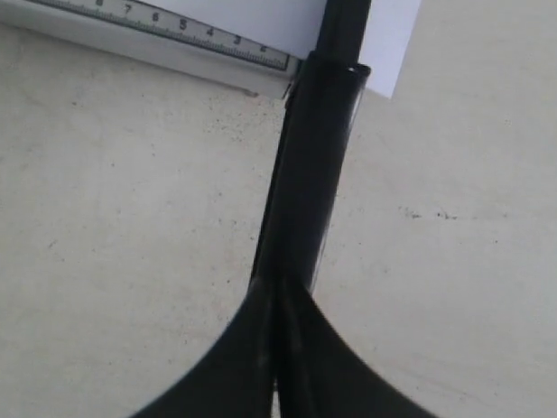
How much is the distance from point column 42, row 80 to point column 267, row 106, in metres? 0.098 m
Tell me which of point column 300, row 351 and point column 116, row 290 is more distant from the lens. point column 116, row 290
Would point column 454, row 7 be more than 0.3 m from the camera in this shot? no
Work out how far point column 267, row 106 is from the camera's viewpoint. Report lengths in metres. 0.201 m
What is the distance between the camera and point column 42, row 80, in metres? 0.193 m
